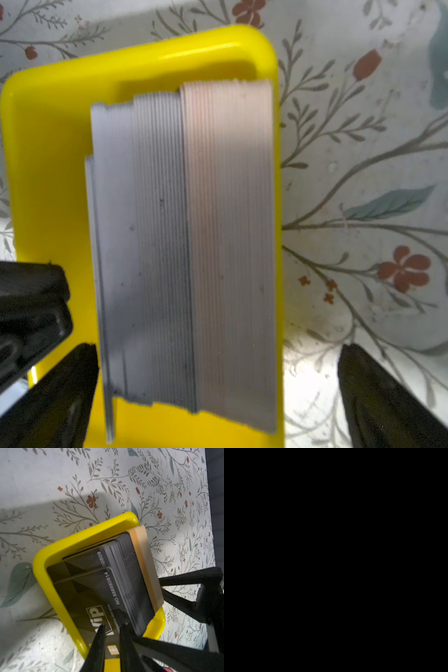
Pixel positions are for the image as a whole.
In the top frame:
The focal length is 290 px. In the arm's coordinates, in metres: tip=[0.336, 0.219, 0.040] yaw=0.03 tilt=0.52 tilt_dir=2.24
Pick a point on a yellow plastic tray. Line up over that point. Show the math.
Yellow plastic tray: pixel (47, 147)
Going straight down, the gripper lands at: (216, 360)
Gap right in the image ≈ -0.066 m
Gap up in the image ≈ 0.067 m
Image right, in the arm's axes = (cos(yaw), sin(yaw)) = (cos(0.03), sin(0.03)) = (1.000, 0.030)
Image up, in the arm's axes = (-sin(yaw), cos(yaw)) = (-0.030, 1.000)
Move = gap right · image right + gap up · image up = -0.066 · (1.000, 0.030) + 0.067 · (-0.030, 1.000) = (-0.068, 0.065) m
New position = tip + move = (0.336, 0.219) + (-0.068, 0.065) = (0.268, 0.284) m
Distance to move = √((-0.068)² + 0.065²) = 0.094 m
Already lined up (within 0.02 m)? 0.094 ≥ 0.02, so no
